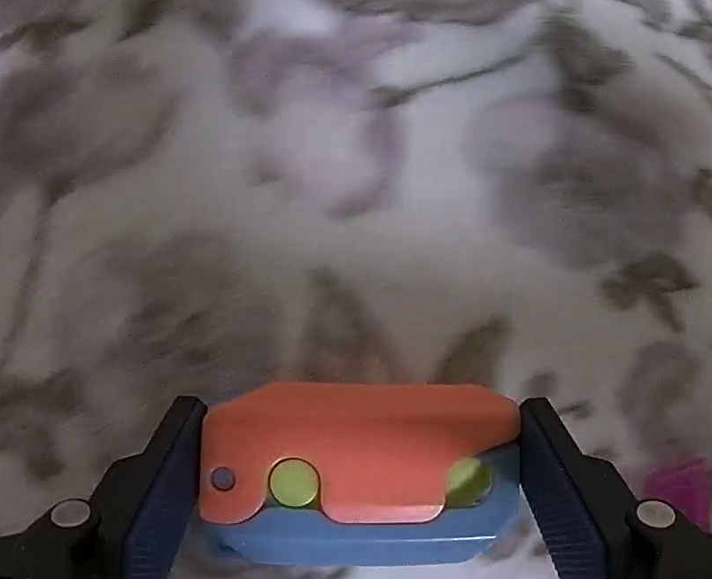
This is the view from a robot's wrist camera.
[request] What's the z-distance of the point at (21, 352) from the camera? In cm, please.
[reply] Around 12 centimeters.
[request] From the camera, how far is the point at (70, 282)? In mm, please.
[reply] Around 128 millimeters.
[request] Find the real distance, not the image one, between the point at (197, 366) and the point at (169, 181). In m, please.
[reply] Around 0.05 meters.
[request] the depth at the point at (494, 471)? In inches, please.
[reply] Around 4 inches.
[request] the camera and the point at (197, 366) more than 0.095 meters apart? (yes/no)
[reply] Yes.
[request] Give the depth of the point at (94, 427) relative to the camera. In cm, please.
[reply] Around 12 centimeters.
